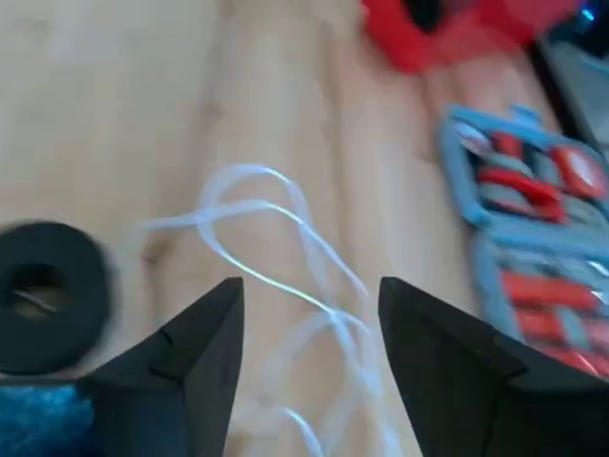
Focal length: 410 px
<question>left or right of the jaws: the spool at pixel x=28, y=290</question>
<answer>Left.</answer>
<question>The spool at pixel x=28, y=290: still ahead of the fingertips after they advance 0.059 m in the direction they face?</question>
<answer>Yep.</answer>
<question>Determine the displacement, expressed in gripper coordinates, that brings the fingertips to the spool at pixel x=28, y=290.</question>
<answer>0.128 m to the left, 0.040 m down, 0.075 m forward.</answer>
